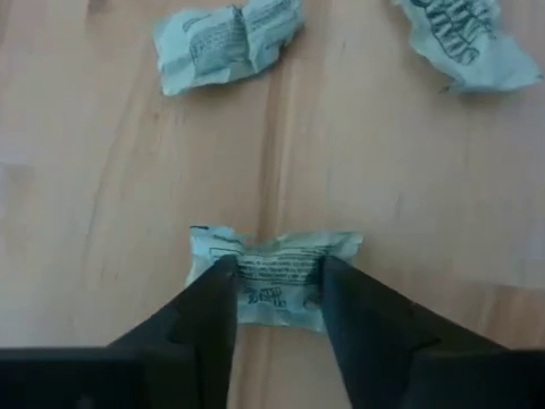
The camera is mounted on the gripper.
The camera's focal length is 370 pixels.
Guess how far point (470, 164) is from the lens. Use millimetres. Answer in JSON.
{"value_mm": 113}
Is point (18, 78) out past 60 mm from the camera? Answer in JSON.
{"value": true}
Work out how much farther point (489, 60) lies from the camera than point (215, 283) does. Use millimetres. Answer in JSON.
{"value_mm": 28}
How far is point (276, 220) from where the picture was taken (millimetres)? Answer in JSON.
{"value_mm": 115}
